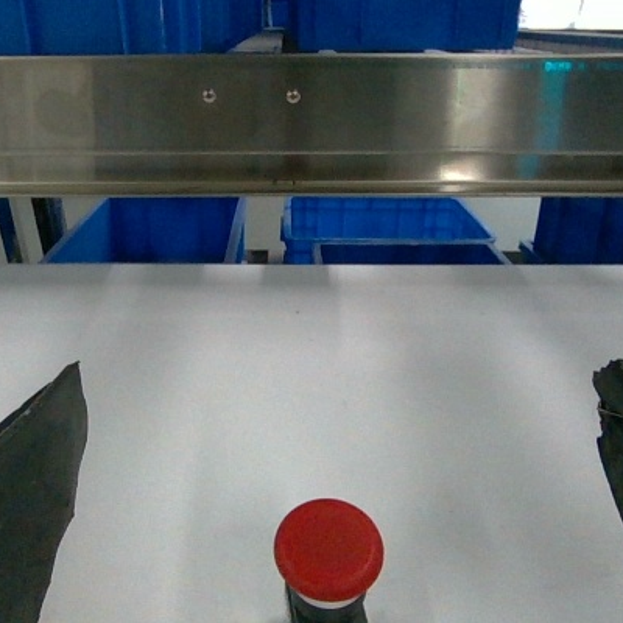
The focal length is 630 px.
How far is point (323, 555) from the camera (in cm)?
20.9
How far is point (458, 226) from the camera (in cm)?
148.1
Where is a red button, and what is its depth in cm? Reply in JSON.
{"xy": [330, 561], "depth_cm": 20.7}
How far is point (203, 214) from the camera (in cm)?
152.0
